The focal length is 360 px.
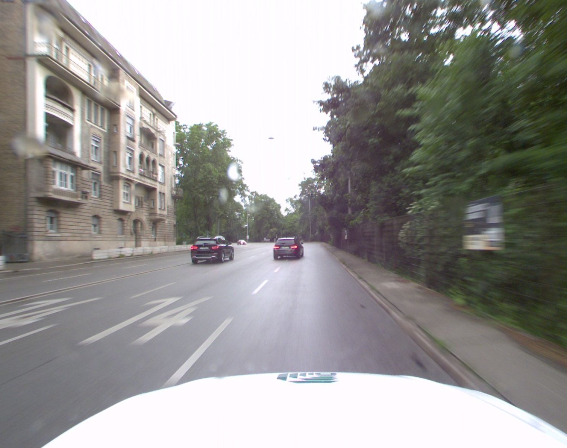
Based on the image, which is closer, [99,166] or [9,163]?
[9,163]

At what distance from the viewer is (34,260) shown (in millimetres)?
26706

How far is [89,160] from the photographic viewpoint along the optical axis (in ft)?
110

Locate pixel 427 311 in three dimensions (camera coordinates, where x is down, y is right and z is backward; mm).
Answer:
(1517, 2541, -6228)

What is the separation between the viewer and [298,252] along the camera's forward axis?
77.4 ft

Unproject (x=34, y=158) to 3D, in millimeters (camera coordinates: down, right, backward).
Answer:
(-4557, -17648, -27052)

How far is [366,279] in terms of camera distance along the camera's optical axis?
1110 cm

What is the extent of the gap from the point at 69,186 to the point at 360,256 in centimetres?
2320

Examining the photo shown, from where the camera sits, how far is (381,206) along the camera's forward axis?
15.0 metres

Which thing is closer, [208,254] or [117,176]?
[208,254]

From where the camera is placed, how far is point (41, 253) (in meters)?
27.5

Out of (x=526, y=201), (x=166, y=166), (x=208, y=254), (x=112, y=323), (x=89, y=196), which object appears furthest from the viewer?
(x=166, y=166)

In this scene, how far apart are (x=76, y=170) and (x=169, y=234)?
71.0 ft

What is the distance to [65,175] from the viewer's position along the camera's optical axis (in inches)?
1147

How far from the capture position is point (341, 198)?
116 feet

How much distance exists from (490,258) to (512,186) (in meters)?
4.26

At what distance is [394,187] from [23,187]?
85.1 feet

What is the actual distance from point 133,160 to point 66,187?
11.0m

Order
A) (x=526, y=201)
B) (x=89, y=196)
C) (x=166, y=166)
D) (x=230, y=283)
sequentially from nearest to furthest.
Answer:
1. (x=526, y=201)
2. (x=230, y=283)
3. (x=89, y=196)
4. (x=166, y=166)

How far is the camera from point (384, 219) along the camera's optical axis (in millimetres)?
14105

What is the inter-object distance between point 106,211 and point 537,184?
37.2 metres

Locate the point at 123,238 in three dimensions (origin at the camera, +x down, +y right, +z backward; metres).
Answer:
(1.51, -16.49, -38.82)

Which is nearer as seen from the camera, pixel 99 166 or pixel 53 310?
pixel 53 310
